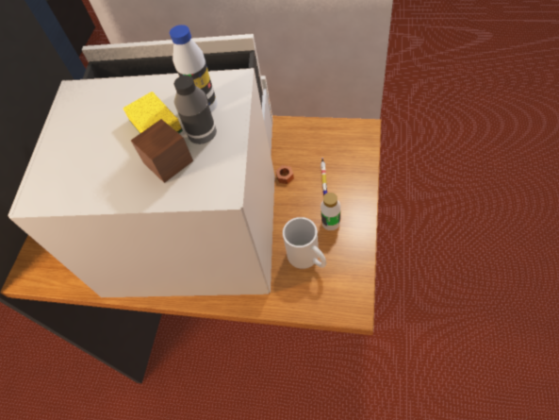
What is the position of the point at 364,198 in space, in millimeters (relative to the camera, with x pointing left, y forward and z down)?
(-197, 1069, -26)

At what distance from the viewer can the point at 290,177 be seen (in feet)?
3.633

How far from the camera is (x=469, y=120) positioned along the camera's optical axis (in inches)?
90.87

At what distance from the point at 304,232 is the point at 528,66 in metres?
2.121

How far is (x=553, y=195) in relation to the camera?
202.9cm

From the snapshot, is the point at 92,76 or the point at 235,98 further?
the point at 92,76

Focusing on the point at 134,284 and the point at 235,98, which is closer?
the point at 235,98

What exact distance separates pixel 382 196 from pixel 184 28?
5.169 ft

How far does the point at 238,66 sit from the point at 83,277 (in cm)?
52.9

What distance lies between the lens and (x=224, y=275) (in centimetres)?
89.2

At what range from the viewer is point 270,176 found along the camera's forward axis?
1.038 meters

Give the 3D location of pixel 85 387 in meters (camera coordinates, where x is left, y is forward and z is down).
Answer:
(0.755, 1.805, 0.689)

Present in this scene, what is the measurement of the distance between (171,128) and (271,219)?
39.4cm

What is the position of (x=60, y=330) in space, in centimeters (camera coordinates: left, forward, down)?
(59.6, 126.7, 32.9)

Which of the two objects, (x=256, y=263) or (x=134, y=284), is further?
(x=134, y=284)

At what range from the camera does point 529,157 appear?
2152 mm

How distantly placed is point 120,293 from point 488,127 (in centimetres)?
197.3

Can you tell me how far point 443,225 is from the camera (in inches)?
79.17

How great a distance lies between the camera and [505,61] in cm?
249.9

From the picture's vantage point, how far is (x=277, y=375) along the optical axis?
5.740 ft

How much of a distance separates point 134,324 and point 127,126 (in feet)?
3.553
